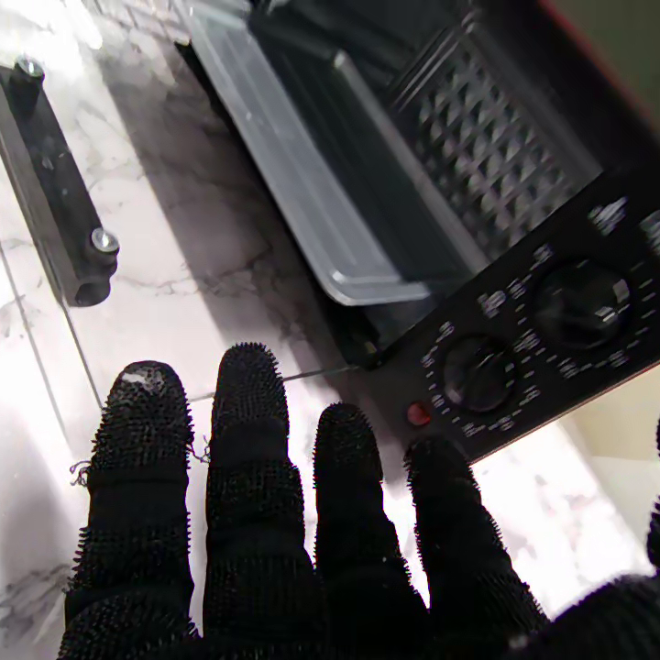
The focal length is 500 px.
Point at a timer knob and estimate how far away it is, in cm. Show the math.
Position in the image: (478, 365)
Edges: (470, 411), (488, 337)
Apparent size = √((488 − 470)² + (411 − 337)²) = 76 px
Actual size ≈ 3.6 cm
Distance = focal length × actual size / apparent size = 500 × 3.6 / 76 = 23.7 cm
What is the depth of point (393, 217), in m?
0.298
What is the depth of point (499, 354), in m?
0.229
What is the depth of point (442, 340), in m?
0.248
